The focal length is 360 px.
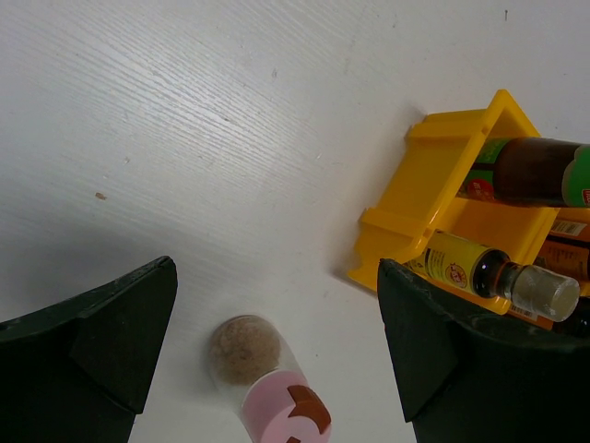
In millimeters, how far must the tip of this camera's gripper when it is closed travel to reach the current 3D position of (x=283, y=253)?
153

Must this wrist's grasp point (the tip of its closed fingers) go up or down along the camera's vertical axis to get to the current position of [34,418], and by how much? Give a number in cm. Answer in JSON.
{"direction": "down", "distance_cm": 2.1}

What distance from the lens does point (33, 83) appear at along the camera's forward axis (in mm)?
214

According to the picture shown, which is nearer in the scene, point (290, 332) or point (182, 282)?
point (182, 282)

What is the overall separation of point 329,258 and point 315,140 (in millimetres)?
103

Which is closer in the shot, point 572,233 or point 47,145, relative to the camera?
point 47,145

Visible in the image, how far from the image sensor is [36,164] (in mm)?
222

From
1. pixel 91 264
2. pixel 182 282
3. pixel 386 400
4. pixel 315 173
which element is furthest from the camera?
pixel 386 400

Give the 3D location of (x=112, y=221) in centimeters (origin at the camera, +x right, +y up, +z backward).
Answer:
(-11.9, 0.2, -24.5)

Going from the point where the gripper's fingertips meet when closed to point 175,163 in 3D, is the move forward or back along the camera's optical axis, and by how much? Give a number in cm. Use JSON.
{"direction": "forward", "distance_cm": 10.6}

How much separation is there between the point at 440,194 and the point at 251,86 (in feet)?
0.524

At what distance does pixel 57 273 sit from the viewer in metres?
0.237

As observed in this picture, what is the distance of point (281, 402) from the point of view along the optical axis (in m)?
0.207

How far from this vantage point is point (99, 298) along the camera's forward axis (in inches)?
3.86

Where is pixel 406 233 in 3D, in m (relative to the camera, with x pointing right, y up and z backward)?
(0.088, -0.006, -0.268)

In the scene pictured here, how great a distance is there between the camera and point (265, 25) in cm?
26.3

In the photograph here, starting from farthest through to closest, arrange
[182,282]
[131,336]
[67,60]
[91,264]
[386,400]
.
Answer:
[386,400]
[182,282]
[91,264]
[67,60]
[131,336]

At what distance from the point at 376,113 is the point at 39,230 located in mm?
271

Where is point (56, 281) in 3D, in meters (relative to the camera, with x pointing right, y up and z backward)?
(-0.153, -0.038, -0.238)

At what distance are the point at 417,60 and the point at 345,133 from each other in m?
0.099

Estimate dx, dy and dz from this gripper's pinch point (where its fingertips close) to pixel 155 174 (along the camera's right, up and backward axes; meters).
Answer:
(-0.087, 0.052, -0.102)

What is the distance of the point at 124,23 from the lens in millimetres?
228

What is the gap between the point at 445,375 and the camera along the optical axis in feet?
0.272

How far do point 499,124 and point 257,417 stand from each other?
27.4 centimetres

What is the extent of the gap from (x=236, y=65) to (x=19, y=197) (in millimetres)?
166

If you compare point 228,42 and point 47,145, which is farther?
point 228,42

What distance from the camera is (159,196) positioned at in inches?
10.03
